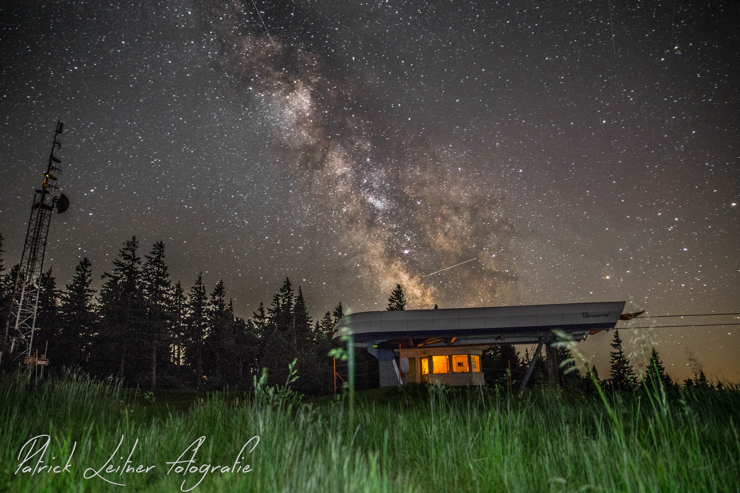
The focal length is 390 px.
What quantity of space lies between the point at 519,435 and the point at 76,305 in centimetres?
5715

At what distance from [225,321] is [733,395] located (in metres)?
50.1

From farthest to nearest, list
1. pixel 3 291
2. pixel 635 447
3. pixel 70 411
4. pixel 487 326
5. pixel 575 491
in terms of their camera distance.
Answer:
pixel 3 291, pixel 487 326, pixel 70 411, pixel 635 447, pixel 575 491

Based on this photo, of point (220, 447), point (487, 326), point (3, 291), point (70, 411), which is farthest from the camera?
point (3, 291)

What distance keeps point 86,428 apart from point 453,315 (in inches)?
607

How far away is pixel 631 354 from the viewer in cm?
265

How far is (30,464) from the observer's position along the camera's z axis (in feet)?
11.3

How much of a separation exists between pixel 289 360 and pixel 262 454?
41.6 metres

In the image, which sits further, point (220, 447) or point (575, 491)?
point (220, 447)

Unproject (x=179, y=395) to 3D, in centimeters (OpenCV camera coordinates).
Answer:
(-1316, 1032, 2677)

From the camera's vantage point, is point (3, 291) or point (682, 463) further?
point (3, 291)

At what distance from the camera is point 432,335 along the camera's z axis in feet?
59.7

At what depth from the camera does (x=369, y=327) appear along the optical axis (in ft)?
59.6

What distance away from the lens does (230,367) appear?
54.7 meters

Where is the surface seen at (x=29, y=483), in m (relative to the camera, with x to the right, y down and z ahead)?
(-2.26, 1.57, 2.57)

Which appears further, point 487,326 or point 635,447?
point 487,326

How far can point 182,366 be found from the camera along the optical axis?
54.7 m

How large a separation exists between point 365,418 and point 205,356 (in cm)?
5708

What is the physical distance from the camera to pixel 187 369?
52.9m

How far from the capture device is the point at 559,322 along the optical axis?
1719 cm

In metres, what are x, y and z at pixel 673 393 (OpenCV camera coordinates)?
(5.72, 2.77, 7.30)

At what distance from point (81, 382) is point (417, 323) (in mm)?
13069

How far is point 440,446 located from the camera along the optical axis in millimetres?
3812
